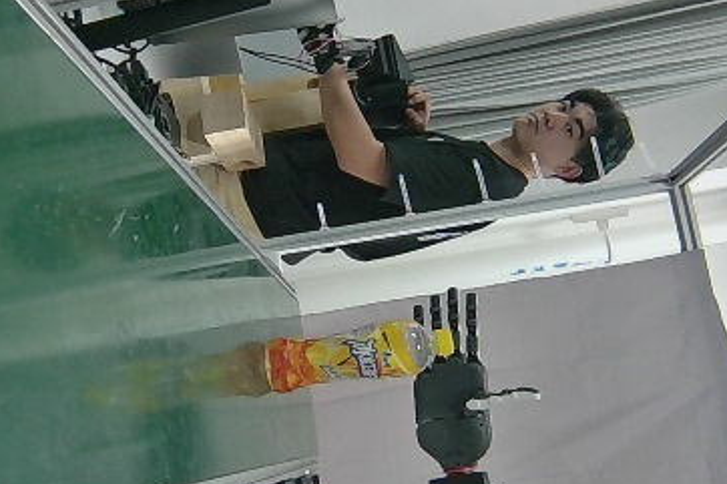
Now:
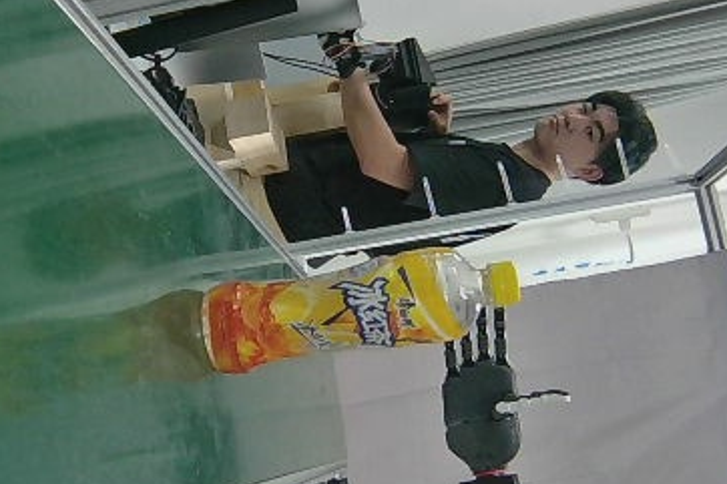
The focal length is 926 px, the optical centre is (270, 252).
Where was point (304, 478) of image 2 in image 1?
[272, 473]
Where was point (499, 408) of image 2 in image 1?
[469, 406]
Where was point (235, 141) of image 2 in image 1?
[212, 136]
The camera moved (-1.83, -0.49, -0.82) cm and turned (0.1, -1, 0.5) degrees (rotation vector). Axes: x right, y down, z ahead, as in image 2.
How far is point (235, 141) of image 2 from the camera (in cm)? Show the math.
In image 1: (212, 136)
Lens distortion: small
With the camera's turn undone = (212, 136) rotated by (-0.1, 1, -0.5) degrees = (227, 138)
Parallax in x = 227 - 235 = -8 px, too small to triangulate
Depth: about 201.8 cm
